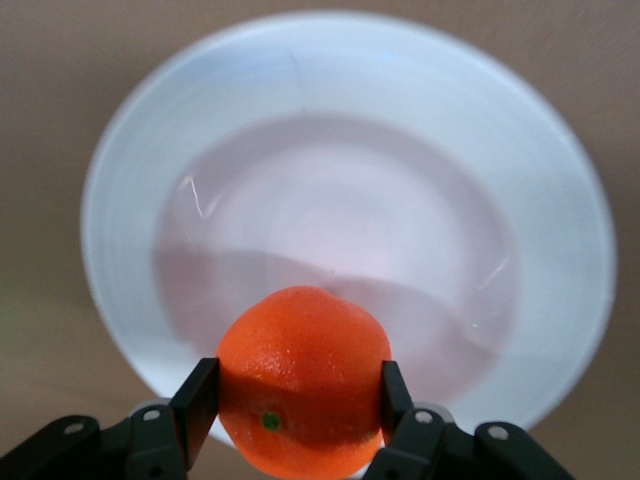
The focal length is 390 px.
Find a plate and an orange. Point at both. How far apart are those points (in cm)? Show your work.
Plate: at (350, 61), depth ≈ 14.0 cm
Orange: at (304, 381), depth ≈ 13.4 cm
Offset in the image plane ≈ 11.5 cm
Depth offset = 14.0 - 13.4 = 0.6 cm
Total distance = sqrt(offset in the image plane^2 + depth offset^2) = sqrt(11.5^2 + 0.6^2) = 11.5 cm
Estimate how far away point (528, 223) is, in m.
0.151
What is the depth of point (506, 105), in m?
0.136
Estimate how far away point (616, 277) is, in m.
0.163
